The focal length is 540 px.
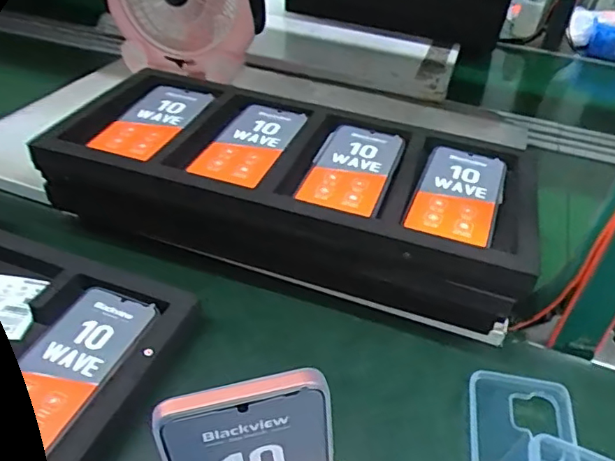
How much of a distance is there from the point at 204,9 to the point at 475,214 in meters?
0.599

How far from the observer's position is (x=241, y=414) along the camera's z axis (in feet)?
0.803

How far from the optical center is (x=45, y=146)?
0.529 m

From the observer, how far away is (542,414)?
47.6 centimetres

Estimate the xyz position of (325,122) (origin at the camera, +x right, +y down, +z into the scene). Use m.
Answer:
(0.021, -0.125, 0.628)

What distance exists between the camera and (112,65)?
2.915ft

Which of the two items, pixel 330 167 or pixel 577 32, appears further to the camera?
pixel 577 32

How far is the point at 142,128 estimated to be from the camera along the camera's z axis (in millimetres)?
582

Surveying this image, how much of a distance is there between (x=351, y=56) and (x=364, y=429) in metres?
0.789

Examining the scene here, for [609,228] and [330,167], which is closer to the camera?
[609,228]

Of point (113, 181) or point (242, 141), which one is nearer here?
point (113, 181)

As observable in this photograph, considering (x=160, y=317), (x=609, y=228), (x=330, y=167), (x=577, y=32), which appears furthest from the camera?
(x=577, y=32)

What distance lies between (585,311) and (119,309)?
42.5 centimetres

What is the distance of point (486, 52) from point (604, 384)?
3.072 feet

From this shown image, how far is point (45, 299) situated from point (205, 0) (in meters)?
0.578

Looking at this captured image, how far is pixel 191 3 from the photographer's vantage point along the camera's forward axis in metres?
0.866

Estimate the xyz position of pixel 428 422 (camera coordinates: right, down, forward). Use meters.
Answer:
(0.102, 0.161, 0.456)

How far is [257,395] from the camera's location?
0.242 metres

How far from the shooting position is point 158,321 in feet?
1.594

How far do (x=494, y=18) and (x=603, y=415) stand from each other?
38.29 inches

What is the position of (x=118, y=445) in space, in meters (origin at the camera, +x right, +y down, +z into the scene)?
(-0.141, 0.161, 0.405)

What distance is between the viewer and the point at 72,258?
1.764 feet

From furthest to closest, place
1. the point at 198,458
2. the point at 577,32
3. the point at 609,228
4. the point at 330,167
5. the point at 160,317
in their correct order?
the point at 577,32 → the point at 330,167 → the point at 160,317 → the point at 609,228 → the point at 198,458
